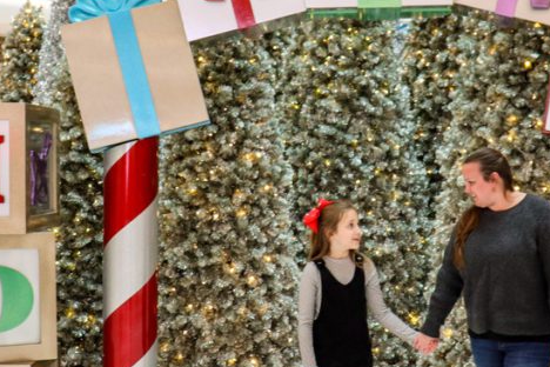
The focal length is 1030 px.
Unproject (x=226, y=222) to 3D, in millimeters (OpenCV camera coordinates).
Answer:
(-235, 191, 5056)

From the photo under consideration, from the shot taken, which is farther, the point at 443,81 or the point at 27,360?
the point at 443,81

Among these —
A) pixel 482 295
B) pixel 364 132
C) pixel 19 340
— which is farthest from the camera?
pixel 364 132

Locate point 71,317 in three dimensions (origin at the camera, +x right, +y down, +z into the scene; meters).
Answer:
(-1.01, 0.66, 5.22)

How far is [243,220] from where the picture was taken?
5053 millimetres

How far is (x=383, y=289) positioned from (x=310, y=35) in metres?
1.46

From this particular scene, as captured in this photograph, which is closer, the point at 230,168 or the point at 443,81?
the point at 230,168

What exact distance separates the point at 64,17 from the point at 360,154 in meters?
1.76

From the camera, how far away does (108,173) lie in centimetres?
449

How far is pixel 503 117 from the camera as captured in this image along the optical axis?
4869 mm

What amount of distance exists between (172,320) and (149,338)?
0.52 m

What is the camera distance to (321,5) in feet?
13.5

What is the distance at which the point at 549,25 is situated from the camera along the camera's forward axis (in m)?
4.22

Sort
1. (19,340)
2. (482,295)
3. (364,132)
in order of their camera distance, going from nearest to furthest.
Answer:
(482,295)
(19,340)
(364,132)

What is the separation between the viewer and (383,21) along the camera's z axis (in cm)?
571

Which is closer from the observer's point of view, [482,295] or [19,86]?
[482,295]

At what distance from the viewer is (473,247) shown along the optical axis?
3.86 meters

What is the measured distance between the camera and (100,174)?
531 cm

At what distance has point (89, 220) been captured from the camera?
5.29 m

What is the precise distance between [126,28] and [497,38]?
5.81 feet

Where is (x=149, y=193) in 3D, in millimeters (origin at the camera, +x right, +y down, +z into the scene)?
(-537, 42, 4497)

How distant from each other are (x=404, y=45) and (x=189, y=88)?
7.53 feet

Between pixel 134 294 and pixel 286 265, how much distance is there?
3.27 feet
